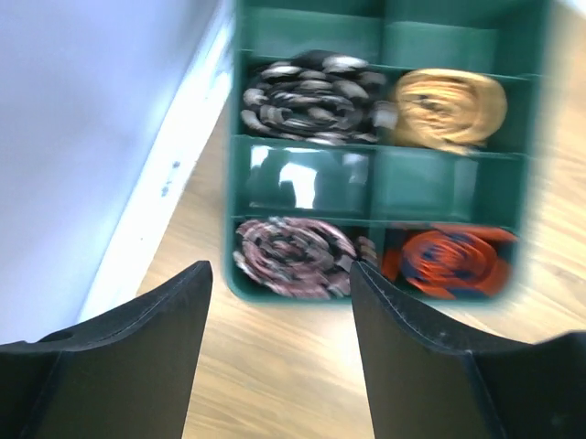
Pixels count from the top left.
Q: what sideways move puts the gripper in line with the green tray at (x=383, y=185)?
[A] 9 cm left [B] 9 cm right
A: [B]
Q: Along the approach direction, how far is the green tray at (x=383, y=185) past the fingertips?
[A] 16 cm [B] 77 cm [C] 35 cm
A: [A]
